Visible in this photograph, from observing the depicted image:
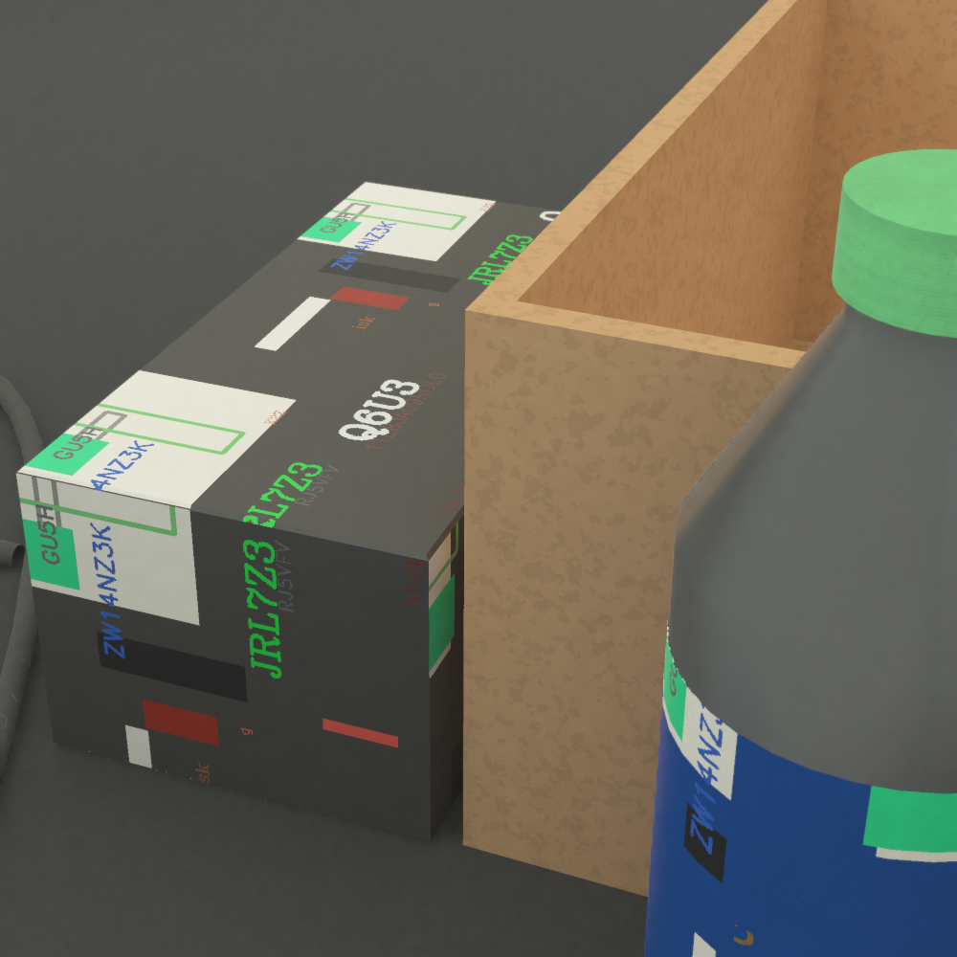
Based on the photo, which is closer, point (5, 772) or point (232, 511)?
point (232, 511)

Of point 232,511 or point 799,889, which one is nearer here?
point 799,889

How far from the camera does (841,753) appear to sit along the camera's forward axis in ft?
0.76

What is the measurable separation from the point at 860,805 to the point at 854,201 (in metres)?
0.08

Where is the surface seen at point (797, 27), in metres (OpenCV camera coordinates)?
(0.085, -0.121, 0.488)

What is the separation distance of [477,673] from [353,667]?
2.5 cm

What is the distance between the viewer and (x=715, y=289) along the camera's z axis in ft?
1.50

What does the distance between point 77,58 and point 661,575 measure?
0.58m

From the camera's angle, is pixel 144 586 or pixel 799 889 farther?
pixel 144 586

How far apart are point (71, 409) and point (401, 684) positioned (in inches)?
8.52

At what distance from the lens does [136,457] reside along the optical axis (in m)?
0.37

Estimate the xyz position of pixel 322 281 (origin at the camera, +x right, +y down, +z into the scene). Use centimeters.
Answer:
(-3.8, -4.8, 44.5)

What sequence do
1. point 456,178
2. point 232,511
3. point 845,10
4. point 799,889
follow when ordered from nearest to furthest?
1. point 799,889
2. point 232,511
3. point 845,10
4. point 456,178

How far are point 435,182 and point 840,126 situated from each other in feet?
0.66

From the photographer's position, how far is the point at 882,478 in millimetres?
226

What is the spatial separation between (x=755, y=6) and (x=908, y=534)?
729 millimetres

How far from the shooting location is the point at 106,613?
37.5 cm

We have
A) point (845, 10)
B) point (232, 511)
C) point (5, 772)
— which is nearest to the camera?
point (232, 511)

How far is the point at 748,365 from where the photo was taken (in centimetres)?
29.7

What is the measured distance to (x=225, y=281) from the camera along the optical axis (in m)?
0.61

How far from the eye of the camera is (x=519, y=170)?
707 mm

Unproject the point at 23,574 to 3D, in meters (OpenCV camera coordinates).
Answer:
(-0.112, 0.024, 0.449)

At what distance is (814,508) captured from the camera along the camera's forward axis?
23.0 cm
